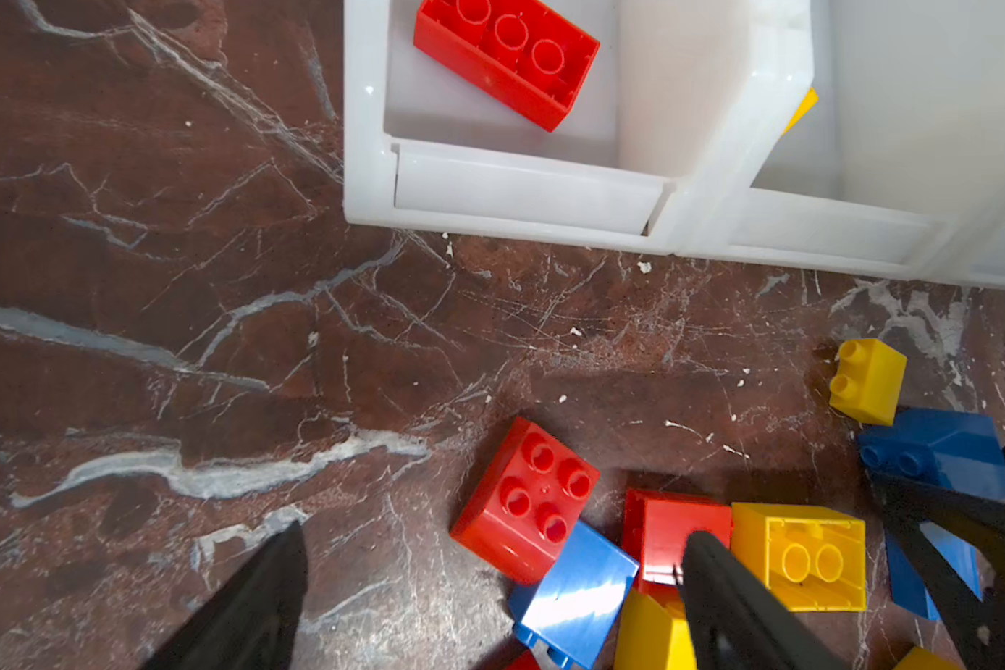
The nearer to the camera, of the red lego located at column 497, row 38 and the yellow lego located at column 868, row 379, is the red lego.
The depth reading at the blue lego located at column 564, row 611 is 174 mm.
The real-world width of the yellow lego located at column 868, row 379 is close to 28 mm.
